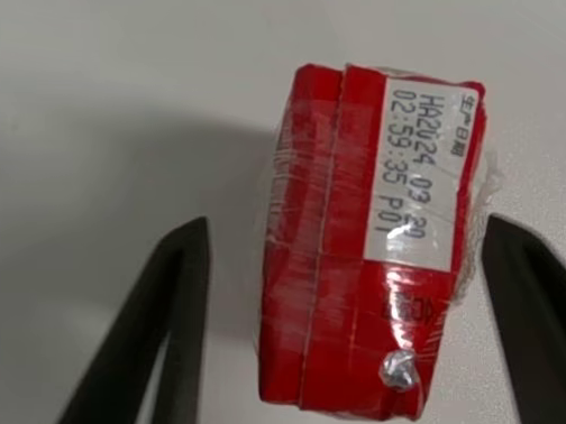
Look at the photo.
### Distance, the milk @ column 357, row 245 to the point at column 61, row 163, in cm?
11.6cm

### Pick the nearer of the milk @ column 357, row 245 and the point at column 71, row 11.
the milk @ column 357, row 245

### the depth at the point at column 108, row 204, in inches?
7.5in

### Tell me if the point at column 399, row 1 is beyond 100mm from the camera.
yes

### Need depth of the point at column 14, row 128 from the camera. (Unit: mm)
192mm

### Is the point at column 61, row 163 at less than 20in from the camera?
yes

